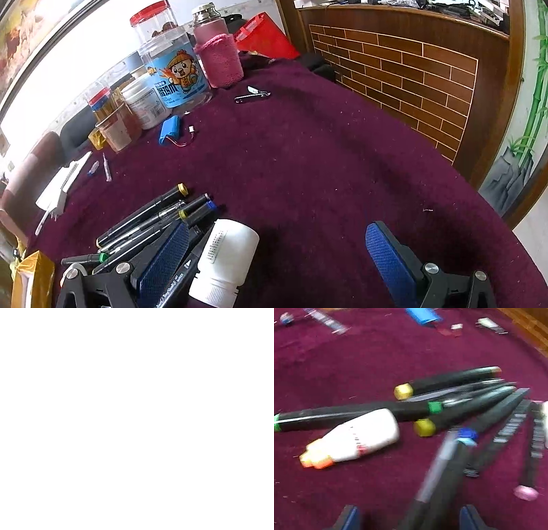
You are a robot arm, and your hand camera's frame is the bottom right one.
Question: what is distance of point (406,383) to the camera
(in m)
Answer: 0.189

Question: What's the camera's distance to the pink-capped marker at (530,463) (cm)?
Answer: 16.4

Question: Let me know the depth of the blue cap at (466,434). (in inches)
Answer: 6.4

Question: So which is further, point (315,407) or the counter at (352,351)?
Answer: counter at (352,351)

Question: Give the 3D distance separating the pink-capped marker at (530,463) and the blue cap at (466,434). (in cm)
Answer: 6.8

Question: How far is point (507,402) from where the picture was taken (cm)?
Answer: 20.4

